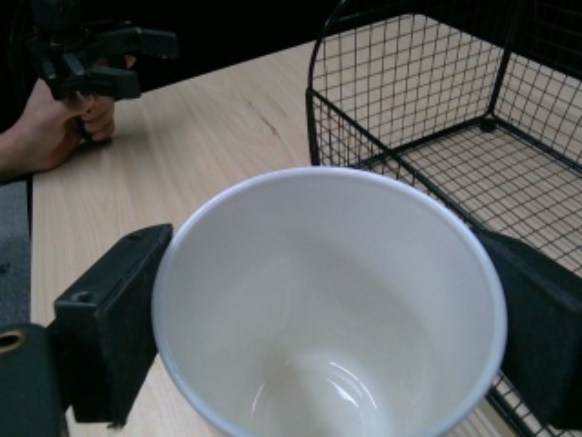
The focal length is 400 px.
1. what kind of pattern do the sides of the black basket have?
a wire grid
2. Distance of the white cup at pixel (330, 301) relative to point (86, 203)? In centimeters, please. Roughly is fine.
Roughly 35 cm.
3. From the camera's point of view, which is nearer: point (577, 217) or point (179, 204)?
Point (577, 217).
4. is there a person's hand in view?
yes, at the top left
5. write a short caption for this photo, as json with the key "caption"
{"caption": "a gripper holding a white cup over a wooden table"}
6. So how far away from us is the white cup at pixel (330, 301) in this picture? In centimeters, please. Roughly is fine.
Roughly 11 cm.
